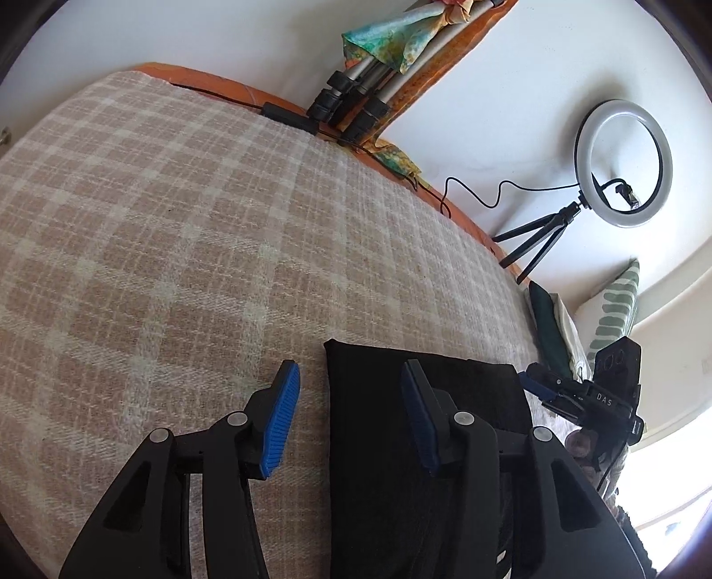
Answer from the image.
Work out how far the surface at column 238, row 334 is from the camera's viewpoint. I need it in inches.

4.7 in

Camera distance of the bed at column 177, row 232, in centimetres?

12.2 cm

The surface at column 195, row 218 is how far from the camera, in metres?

0.133 m

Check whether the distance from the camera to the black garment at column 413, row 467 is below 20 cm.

yes

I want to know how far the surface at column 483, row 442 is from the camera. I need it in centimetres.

6.1 cm

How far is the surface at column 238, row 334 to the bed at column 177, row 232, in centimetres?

6.6 cm

